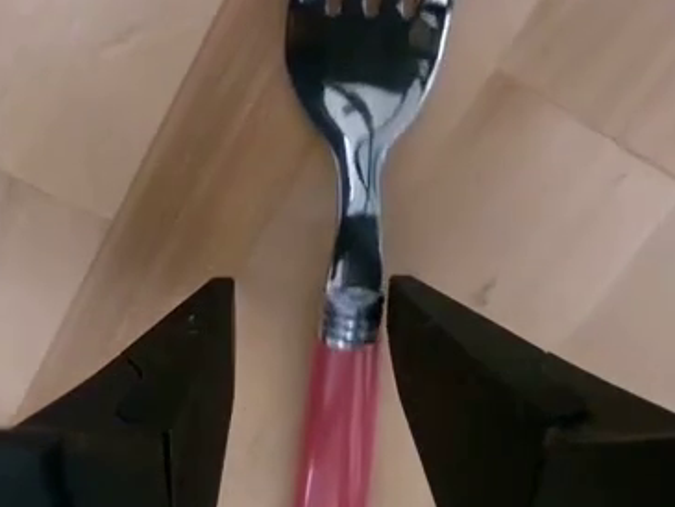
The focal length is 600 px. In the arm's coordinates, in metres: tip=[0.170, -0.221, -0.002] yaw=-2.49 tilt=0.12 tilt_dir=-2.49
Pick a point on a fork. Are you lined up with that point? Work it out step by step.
Fork: pixel (367, 73)
Going straight down, the gripper lands at: (297, 288)
Offset right in the picture ≈ 0.010 m
Offset up in the picture ≈ 0.043 m
Picture right, in the arm's axes = (cos(yaw), sin(yaw)) = (cos(-2.49), sin(-2.49)) = (-0.795, -0.606)
Picture up, in the arm's axes = (-sin(yaw), cos(yaw)) = (0.606, -0.795)
Move = offset right × picture right + offset up × picture up = 0.010 × (-0.795, -0.606) + 0.043 × (0.606, -0.795) = (0.018, -0.040) m
Target = tip + move = (0.170, -0.221) + (0.018, -0.040) = (0.188, -0.261) m
Length of the move = √(0.018² + (-0.040)²) = 0.044 m
Lined up (within 0.02 m)? 0.044 ≥ 0.02, so no
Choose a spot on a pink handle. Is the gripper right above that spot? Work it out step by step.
Pink handle: pixel (337, 424)
Going straight down, the gripper lands at: (297, 288)
Offset right in the picture ≈ 0.008 m
Offset up in the picture ≈ -0.026 m
Picture right, in the arm's axes = (cos(yaw), sin(yaw)) = (cos(-2.49), sin(-2.49)) = (-0.795, -0.606)
Picture up, in the arm's axes = (-sin(yaw), cos(yaw)) = (0.606, -0.795)
Move = offset right × picture right + offset up × picture up = 0.008 × (-0.795, -0.606) + (-0.026) × (0.606, -0.795) = (-0.022, 0.016) m
Target = tip + move = (0.170, -0.221) + (-0.022, 0.016) = (0.148, -0.205) m
Length of the move = √((-0.022)² + 0.016²) = 0.027 m
Lined up (within 0.02 m)? 0.027 ≥ 0.02, so no
